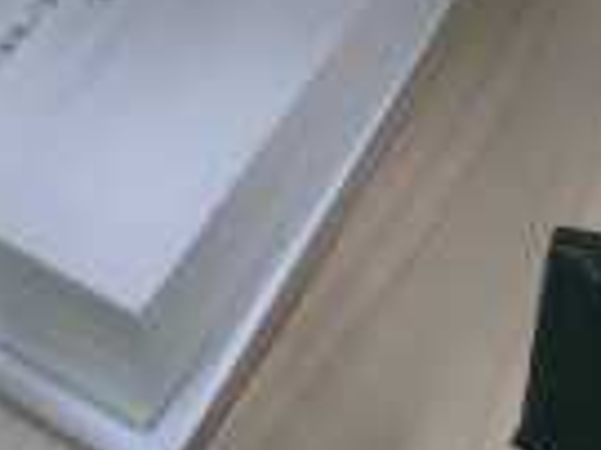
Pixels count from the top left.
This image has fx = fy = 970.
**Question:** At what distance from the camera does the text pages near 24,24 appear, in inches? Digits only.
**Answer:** 5.0

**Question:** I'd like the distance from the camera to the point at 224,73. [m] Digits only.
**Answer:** 0.128

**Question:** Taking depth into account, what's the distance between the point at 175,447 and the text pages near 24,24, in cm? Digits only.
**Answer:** 6.1

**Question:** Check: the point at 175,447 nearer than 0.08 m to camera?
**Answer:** nope

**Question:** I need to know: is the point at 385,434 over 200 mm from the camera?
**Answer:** nope

